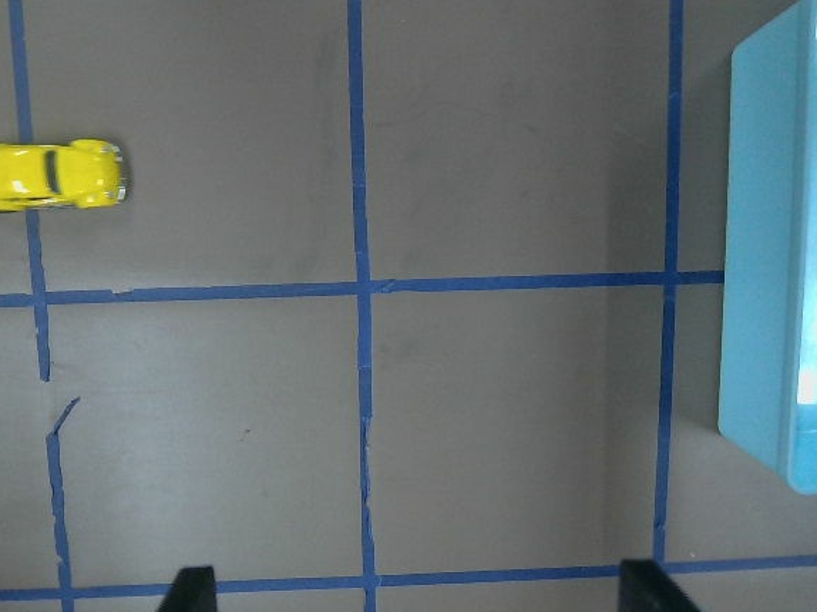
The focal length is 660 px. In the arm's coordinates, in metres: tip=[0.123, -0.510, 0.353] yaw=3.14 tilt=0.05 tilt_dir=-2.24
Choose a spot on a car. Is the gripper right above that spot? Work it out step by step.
Car: pixel (9, 178)
Spot straight below the gripper: (368, 378)
Gap right in the picture ≈ -0.252 m
Gap up in the picture ≈ 0.154 m
Picture right, in the arm's axes = (cos(yaw), sin(yaw)) = (cos(3.14), sin(3.14)) = (-1.000, 0.002)
Picture up, in the arm's axes = (-sin(yaw), cos(yaw)) = (-0.002, -1.000)
Move = gap right · picture right + gap up · picture up = -0.252 · (-1.000, 0.002) + 0.154 · (-0.002, -1.000) = (0.252, -0.155) m
New position = tip + move = (0.123, -0.510) + (0.252, -0.155) = (0.375, -0.665) m
Distance to move = √(0.252² + (-0.155)²) = 0.296 m
Lined up (within 0.02 m)? 0.296 ≥ 0.02, so no
